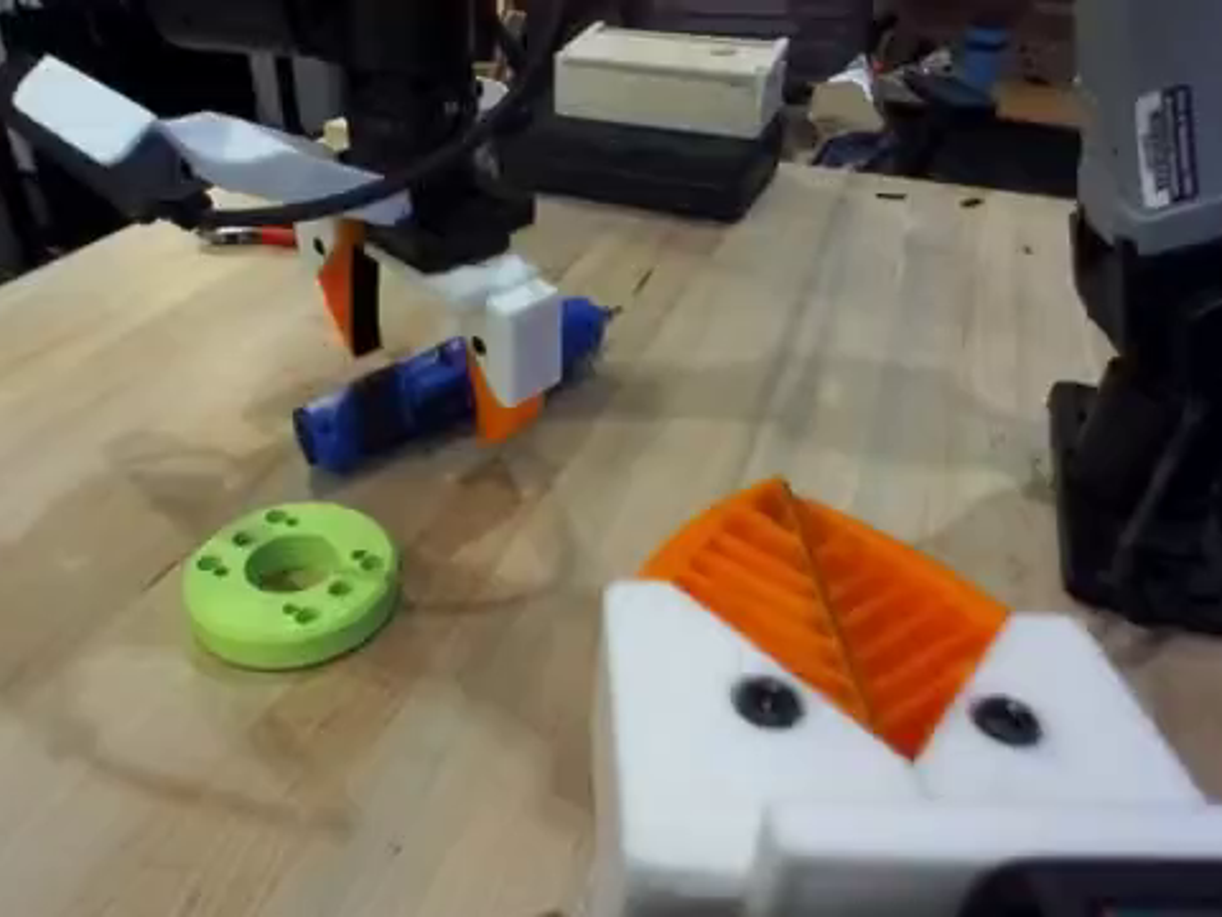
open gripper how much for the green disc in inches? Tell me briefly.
3.4 inches wide.
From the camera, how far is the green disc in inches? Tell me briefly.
Maybe 16.2 inches.
